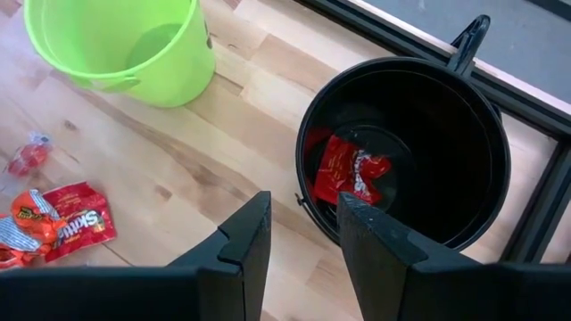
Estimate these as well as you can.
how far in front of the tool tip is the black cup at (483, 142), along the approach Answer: It's 4 inches.
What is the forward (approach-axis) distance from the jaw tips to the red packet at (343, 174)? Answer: 7 inches.
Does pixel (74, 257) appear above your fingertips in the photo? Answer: No.
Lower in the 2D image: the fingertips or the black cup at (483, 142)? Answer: In the 2D image, the fingertips appear lower than the black cup at (483, 142).
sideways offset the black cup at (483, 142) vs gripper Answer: Best guess: 5 inches to the right.
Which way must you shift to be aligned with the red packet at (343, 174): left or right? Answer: That's right.
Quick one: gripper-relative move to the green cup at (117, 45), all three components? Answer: The fingertips need to go 8 inches to the left, 2 inches up and 10 inches forward.
